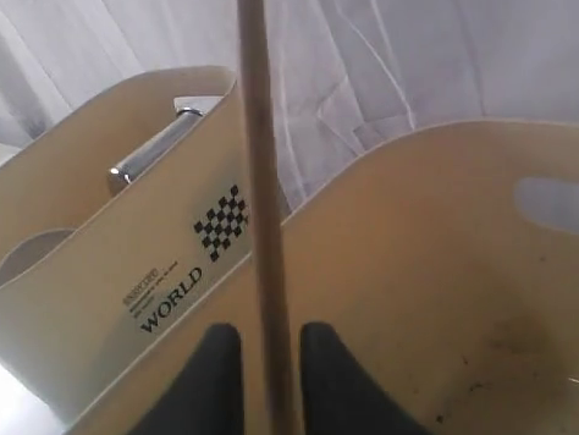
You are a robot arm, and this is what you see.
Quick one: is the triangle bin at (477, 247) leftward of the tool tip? no
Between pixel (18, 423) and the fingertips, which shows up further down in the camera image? Pixel (18, 423) is further down in the camera image.
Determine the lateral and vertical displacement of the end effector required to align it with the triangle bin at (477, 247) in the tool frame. You'd move 12.3 cm right and 6.4 cm down.
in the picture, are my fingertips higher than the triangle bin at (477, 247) No.
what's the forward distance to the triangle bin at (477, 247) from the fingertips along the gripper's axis 19.9 cm from the fingertips.
